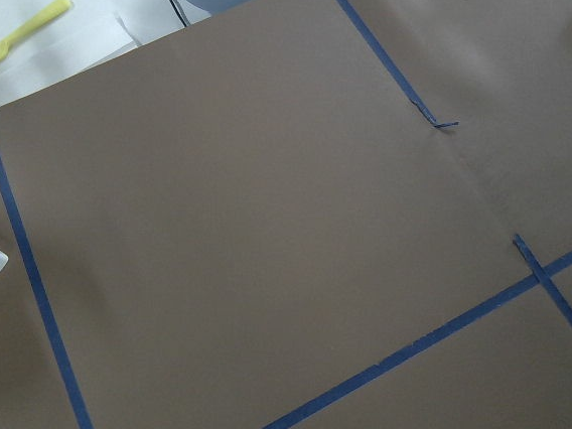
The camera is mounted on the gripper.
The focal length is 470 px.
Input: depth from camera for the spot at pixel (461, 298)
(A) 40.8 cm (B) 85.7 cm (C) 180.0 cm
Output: A
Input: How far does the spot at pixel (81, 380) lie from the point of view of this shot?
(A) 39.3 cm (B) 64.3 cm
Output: A
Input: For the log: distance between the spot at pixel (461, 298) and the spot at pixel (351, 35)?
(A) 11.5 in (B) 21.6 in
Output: A
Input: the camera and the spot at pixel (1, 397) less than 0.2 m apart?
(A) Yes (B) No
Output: B
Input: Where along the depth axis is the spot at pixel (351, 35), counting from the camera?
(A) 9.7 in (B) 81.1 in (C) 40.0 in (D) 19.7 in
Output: D
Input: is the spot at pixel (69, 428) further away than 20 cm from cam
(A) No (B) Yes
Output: B
